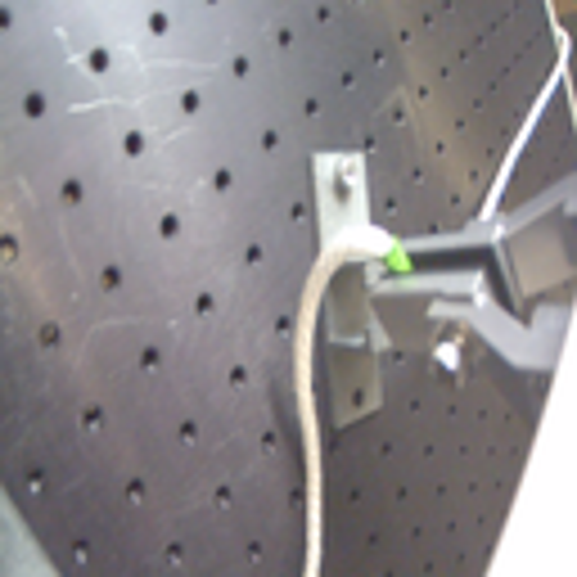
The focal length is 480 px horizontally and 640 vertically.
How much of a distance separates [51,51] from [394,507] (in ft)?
0.71

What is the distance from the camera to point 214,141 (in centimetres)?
16.9

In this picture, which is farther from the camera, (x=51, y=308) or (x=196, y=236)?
(x=196, y=236)

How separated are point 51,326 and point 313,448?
0.339ft

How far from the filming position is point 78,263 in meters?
0.14

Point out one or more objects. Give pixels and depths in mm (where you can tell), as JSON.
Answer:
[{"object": "cable", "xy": [308, 430]}, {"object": "fixture", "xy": [344, 317], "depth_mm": 200}]

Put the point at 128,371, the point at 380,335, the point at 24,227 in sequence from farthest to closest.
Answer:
the point at 380,335
the point at 128,371
the point at 24,227

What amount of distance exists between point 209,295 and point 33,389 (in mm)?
68

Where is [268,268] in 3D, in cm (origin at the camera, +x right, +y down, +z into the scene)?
(-1.0, -0.7, 18.4)

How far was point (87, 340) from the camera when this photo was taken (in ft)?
0.47

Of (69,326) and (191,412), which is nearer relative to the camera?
(69,326)

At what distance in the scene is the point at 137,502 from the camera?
154 mm

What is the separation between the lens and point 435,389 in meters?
0.25

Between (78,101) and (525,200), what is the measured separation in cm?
29.1

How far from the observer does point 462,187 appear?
26.1 centimetres

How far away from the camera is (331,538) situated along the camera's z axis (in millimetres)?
207

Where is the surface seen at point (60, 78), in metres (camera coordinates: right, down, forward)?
(-0.075, -0.052, 0.136)

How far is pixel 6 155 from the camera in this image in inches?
4.99
